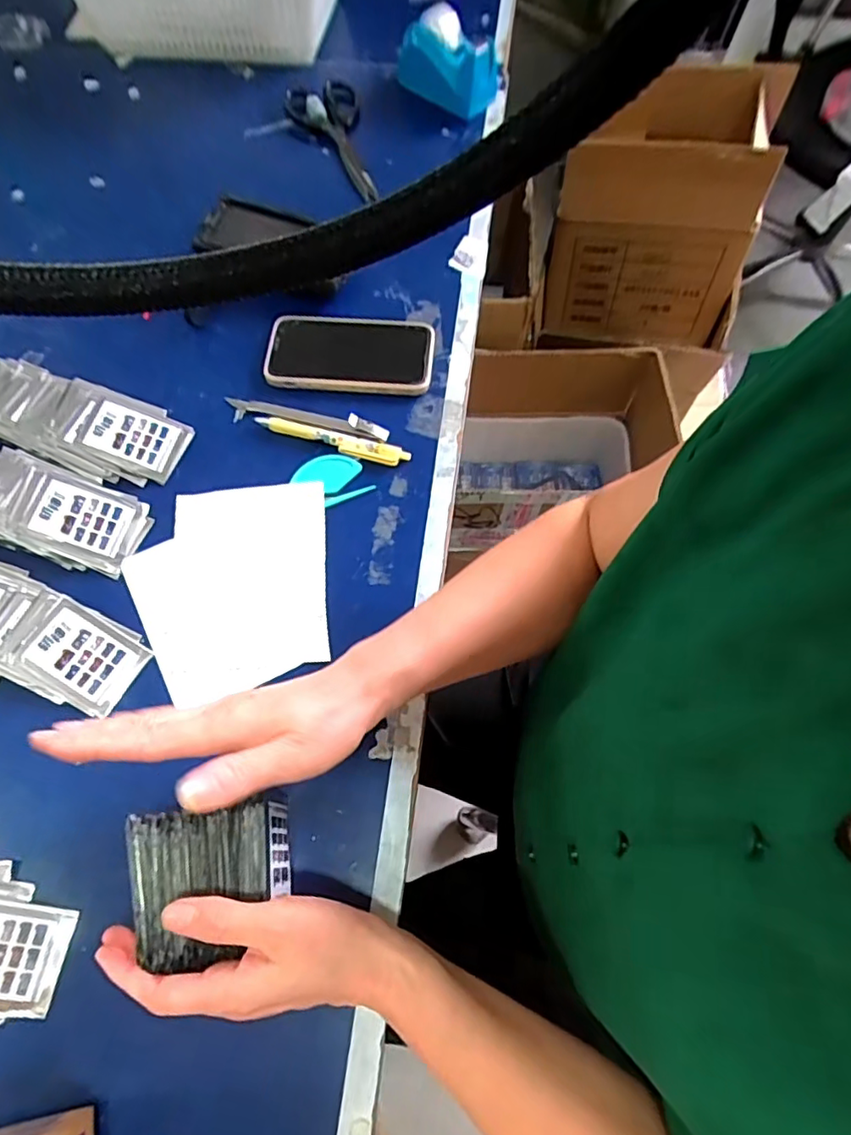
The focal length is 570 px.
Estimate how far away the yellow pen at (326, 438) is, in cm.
49.6
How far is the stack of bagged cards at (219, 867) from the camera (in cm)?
34.7
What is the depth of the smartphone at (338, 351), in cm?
52.4
